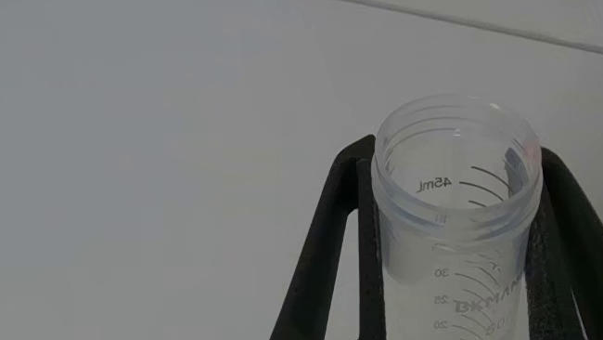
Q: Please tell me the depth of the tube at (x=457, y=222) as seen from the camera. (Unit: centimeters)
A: 10.3
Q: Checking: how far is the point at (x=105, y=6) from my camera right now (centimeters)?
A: 38.4
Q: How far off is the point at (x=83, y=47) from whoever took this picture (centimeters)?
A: 37.4
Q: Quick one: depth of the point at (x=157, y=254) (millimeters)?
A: 329
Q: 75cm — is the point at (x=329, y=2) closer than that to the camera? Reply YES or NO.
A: YES
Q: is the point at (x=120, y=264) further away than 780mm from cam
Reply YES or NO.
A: NO
